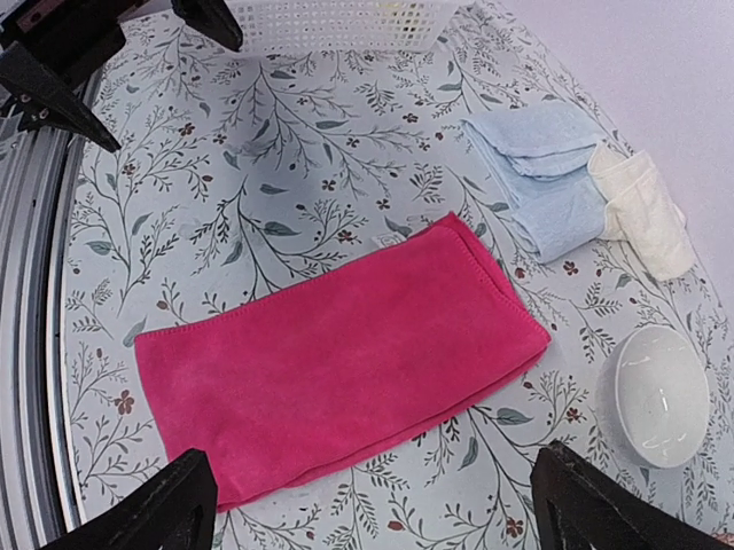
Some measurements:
If you were moving the light blue towel @ x=546, y=140 instead, would you move it left or right, as the camera sees it, to put it dead centre?
left

To grab the white bowl @ x=654, y=384, should the gripper move toward the right or left side of the image?
right

